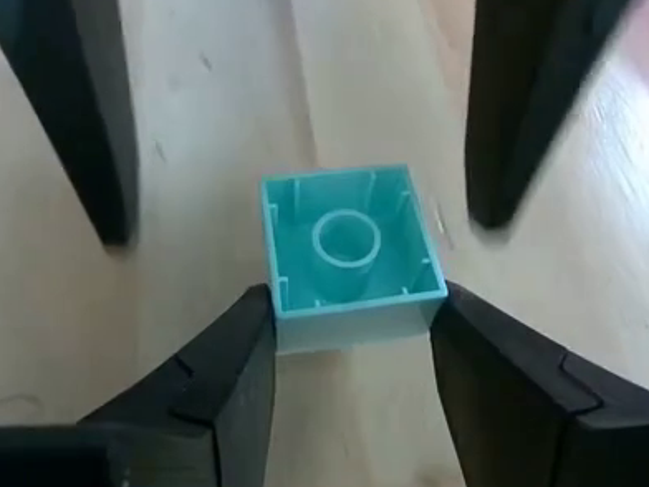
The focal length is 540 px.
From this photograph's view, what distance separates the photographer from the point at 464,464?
3.56 inches

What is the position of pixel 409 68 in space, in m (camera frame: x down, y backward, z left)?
(-0.054, -0.167, -0.026)

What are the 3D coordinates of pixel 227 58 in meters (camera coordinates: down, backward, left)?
(-0.054, -0.157, 0.028)

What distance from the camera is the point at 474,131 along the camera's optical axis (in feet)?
0.366

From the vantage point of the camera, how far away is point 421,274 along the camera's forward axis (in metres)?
0.104

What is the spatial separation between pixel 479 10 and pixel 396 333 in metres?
0.069

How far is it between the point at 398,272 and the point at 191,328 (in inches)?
1.88

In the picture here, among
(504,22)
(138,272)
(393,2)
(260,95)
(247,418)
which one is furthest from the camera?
(393,2)

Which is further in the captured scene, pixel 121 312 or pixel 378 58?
pixel 378 58

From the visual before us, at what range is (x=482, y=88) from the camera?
10.8 cm

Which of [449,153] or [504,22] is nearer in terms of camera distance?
[504,22]

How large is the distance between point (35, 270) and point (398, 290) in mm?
81

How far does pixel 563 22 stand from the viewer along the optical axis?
86 mm

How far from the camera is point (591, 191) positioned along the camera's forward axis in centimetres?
15.7

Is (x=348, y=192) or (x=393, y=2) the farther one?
(x=393, y=2)

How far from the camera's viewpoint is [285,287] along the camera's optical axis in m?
0.100

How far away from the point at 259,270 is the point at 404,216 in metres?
0.039

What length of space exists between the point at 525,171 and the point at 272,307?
52 mm

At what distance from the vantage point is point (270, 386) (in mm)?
93

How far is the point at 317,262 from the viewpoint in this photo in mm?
103

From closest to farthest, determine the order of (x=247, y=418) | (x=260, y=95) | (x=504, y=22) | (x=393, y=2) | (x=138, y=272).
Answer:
(x=247, y=418) → (x=504, y=22) → (x=138, y=272) → (x=260, y=95) → (x=393, y=2)

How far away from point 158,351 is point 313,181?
50 millimetres

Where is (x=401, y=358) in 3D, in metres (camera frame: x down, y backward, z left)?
(0.026, -0.126, -0.018)
